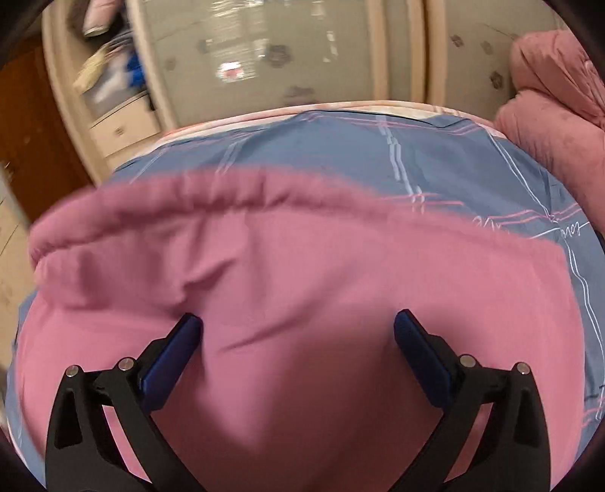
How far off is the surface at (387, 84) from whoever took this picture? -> 60.7 cm
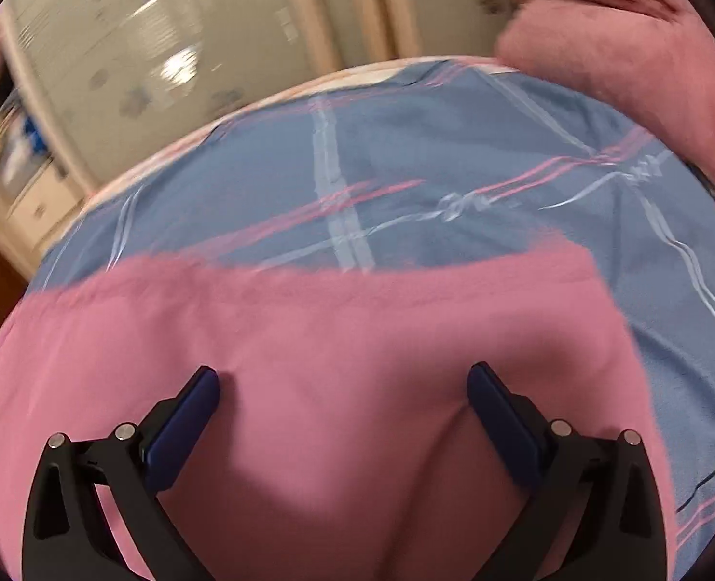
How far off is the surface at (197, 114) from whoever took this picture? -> 56.1 cm
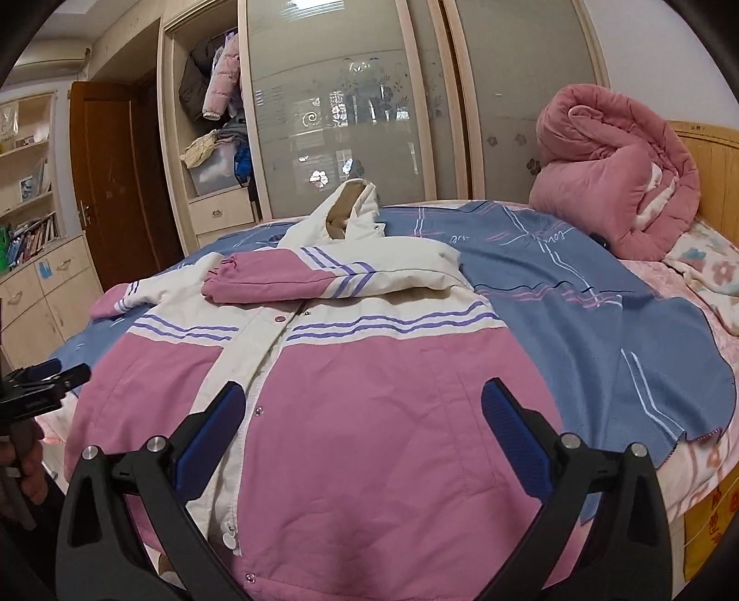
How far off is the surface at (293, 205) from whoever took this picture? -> 125.4 cm
